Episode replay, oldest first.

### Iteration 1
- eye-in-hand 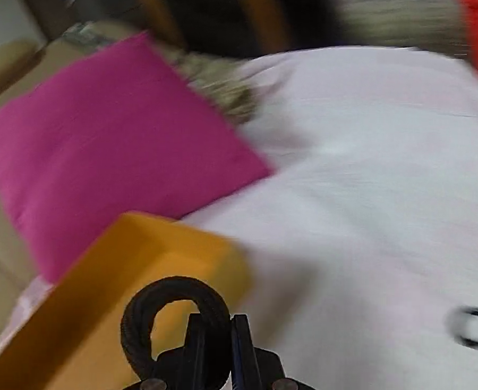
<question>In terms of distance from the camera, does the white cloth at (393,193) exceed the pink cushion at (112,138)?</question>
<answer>No.</answer>
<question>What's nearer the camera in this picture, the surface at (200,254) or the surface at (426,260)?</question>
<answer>The surface at (426,260).</answer>
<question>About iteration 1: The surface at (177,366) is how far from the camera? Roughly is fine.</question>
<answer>~3 inches.</answer>
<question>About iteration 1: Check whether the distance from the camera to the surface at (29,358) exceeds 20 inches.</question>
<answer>No.</answer>

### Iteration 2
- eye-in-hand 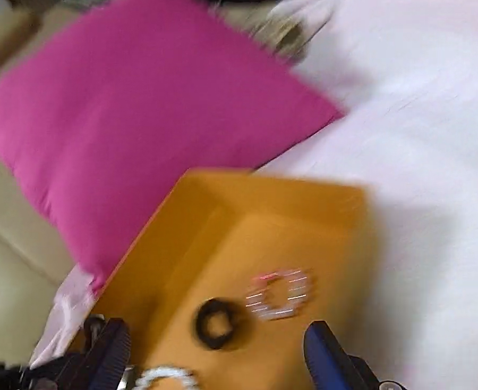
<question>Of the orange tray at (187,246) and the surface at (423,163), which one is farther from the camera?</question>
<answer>The orange tray at (187,246).</answer>
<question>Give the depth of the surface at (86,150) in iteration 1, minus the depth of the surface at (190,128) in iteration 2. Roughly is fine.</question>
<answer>3 inches.</answer>
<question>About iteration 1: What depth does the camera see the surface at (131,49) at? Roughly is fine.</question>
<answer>~20 inches.</answer>
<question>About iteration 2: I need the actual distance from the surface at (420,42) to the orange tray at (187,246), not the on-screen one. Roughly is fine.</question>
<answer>~16 inches.</answer>
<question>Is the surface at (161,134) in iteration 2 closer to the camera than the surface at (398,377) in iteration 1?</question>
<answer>No.</answer>
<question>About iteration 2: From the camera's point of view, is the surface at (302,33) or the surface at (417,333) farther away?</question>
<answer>The surface at (302,33).</answer>
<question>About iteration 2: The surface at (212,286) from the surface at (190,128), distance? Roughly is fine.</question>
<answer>~6 inches.</answer>
